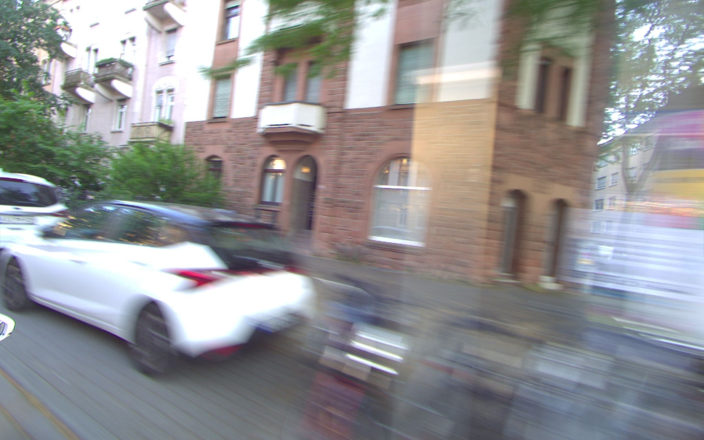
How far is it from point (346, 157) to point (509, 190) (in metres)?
5.61

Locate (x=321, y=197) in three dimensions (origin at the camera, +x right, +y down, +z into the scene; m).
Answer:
(-1.19, -1.17, 13.49)

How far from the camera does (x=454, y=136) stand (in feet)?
4.54

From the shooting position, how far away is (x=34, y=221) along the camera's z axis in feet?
20.0

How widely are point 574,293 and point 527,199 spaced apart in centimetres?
376

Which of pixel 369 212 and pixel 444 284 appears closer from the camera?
pixel 444 284

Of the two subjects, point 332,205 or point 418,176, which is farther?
point 332,205

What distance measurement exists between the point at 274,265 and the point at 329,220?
31.9ft

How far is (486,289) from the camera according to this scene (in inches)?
398

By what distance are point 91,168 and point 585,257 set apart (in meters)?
17.9

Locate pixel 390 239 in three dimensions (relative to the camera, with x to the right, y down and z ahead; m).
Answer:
(1.25, 0.33, 12.31)

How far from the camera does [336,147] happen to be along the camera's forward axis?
13.3 metres

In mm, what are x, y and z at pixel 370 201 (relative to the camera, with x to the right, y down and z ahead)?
(588, -962, 12582)

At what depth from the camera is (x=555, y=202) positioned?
1280cm

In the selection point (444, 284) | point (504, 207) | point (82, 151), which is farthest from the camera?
point (82, 151)

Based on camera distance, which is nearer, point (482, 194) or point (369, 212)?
point (482, 194)

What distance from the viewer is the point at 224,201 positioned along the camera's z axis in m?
14.6

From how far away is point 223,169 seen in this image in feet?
54.6

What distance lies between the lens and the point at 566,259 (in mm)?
12278

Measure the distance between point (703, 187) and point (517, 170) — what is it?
6.08m

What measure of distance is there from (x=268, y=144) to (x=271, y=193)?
6.37ft

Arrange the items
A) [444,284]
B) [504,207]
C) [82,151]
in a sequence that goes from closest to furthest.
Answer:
[444,284], [504,207], [82,151]

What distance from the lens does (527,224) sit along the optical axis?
11451 millimetres
